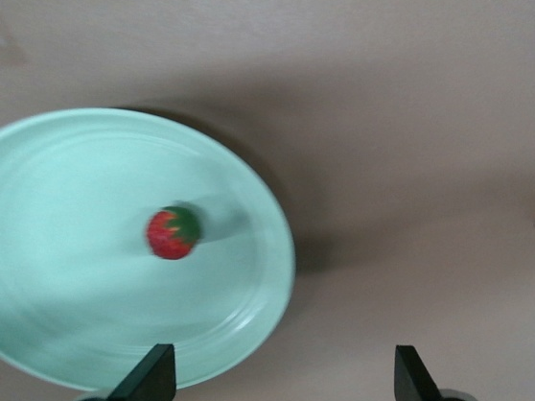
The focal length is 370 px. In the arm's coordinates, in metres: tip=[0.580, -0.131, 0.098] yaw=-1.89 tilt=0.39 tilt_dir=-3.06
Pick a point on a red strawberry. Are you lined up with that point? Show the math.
Red strawberry: pixel (174, 229)
Going straight down, the gripper lands at: (272, 250)
Gap right in the picture ≈ -0.057 m
Gap up in the picture ≈ 0.028 m
Picture right, in the arm's axes = (cos(yaw), sin(yaw)) = (cos(-1.89), sin(-1.89)) = (-0.314, -0.949)
Picture up, in the arm's axes = (-sin(yaw), cos(yaw)) = (0.949, -0.314)
Move = gap right * picture right + gap up * picture up = -0.057 * (-0.314, -0.949) + 0.028 * (0.949, -0.314) = (0.044, 0.045) m
New position = tip + move = (0.580, -0.131) + (0.044, 0.045) = (0.624, -0.086) m
Distance to move = sqrt(0.044^2 + 0.045^2) = 0.063 m
Lined up (within 0.02 m)? 0.063 >= 0.02, so no
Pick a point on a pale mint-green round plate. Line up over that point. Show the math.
Pale mint-green round plate: pixel (88, 299)
Going straight down, the gripper lands at: (272, 250)
Gap right in the picture ≈ -0.126 m
Gap up in the picture ≈ -0.031 m
Picture right, in the arm's axes = (cos(yaw), sin(yaw)) = (cos(-1.89), sin(-1.89)) = (-0.314, -0.949)
Picture up, in the arm's axes = (-sin(yaw), cos(yaw)) = (0.949, -0.314)
Move = gap right * picture right + gap up * picture up = -0.126 * (-0.314, -0.949) + (-0.031) * (0.949, -0.314) = (0.010, 0.129) m
New position = tip + move = (0.580, -0.131) + (0.010, 0.129) = (0.590, -0.002) m
Distance to move = sqrt(0.010^2 + 0.129^2) = 0.129 m
Lined up to begin with (within 0.02 m)? 0.129 >= 0.02, so no
